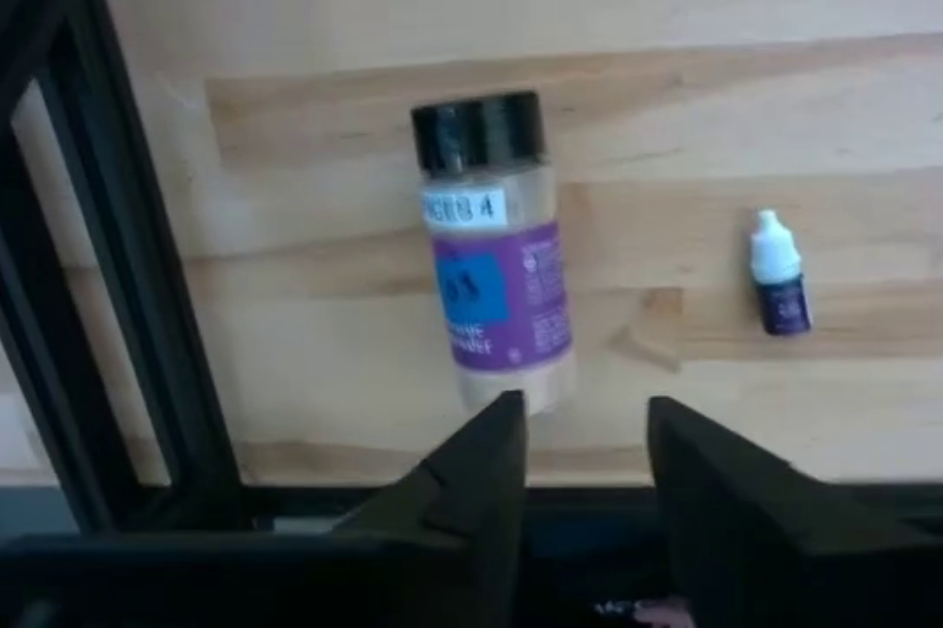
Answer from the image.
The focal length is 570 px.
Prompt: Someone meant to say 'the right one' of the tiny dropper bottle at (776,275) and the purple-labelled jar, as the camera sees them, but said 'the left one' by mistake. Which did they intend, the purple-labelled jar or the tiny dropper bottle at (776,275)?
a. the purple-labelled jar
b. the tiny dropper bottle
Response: b

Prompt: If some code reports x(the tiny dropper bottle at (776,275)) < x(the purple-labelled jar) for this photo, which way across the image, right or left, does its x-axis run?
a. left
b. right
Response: a

